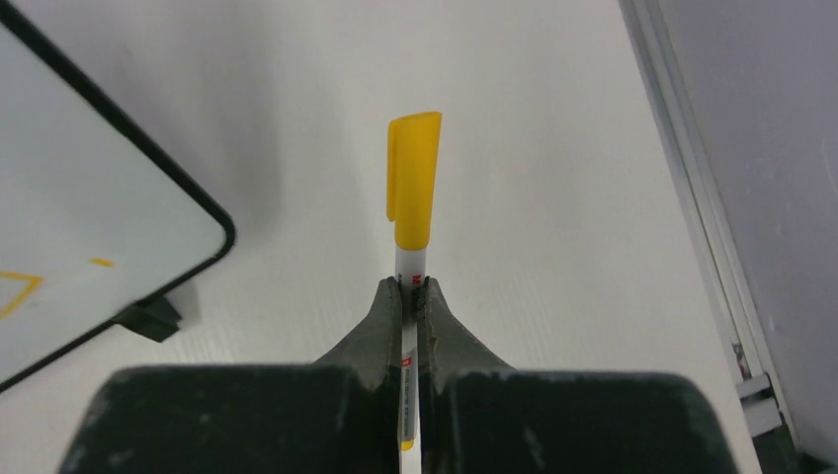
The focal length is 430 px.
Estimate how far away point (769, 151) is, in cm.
30.2
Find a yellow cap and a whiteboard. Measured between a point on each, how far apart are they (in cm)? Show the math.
Yellow cap: at (414, 128), depth ≈ 11.5 cm
Whiteboard: at (112, 232), depth ≈ 18.1 cm
Offset in the image plane ≈ 13.3 cm
Depth offset = 18.1 - 11.5 = 6.6 cm
Straight-line distance = √(offset in the image plane² + depth offset²) = √(13.3² + 6.6²) = 14.8 cm
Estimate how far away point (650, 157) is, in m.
0.296
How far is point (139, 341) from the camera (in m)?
0.242
